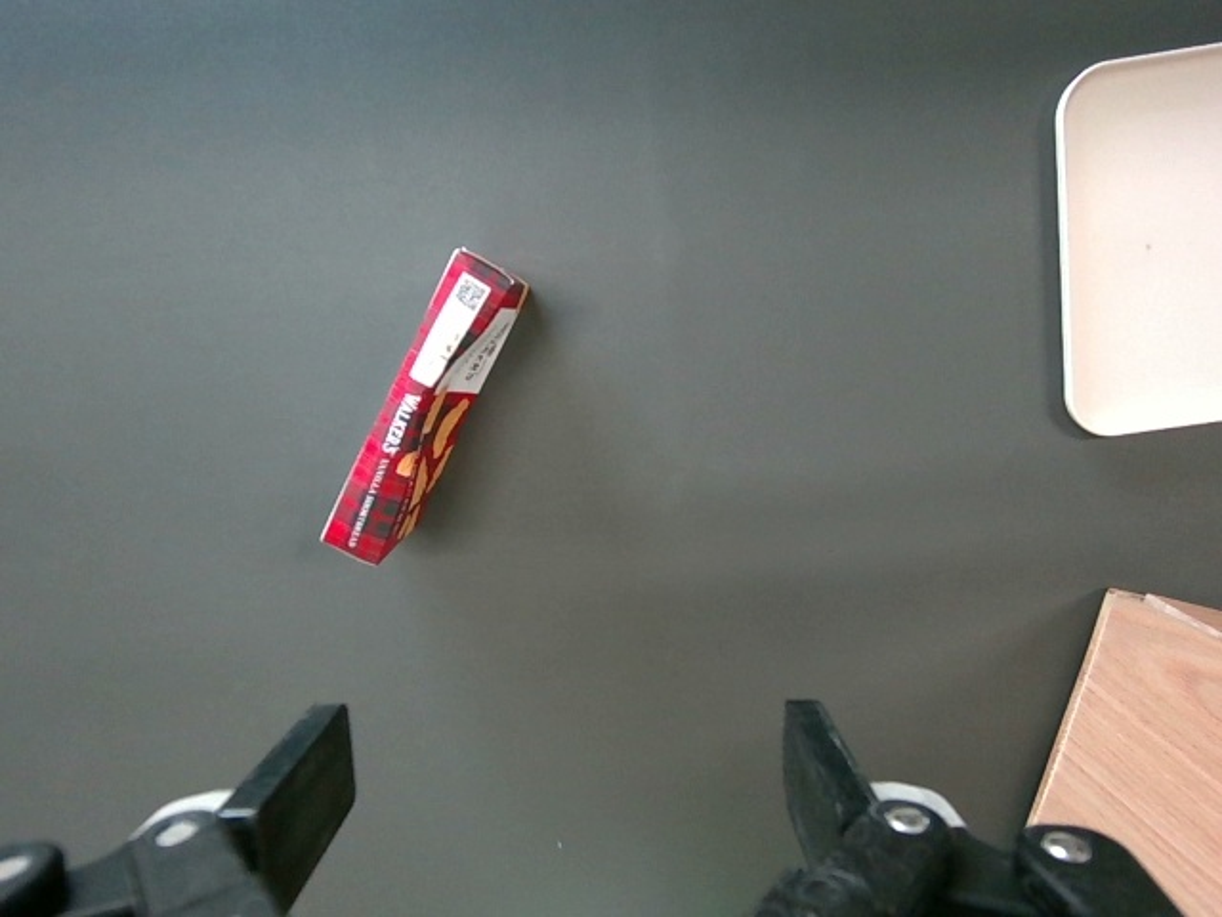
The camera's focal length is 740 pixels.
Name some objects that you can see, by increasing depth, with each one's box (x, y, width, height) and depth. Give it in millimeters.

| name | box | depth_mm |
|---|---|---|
| red cookie box | [321, 248, 208, 316] | 440 |
| white plastic tray | [1056, 44, 166, 392] | 520 |

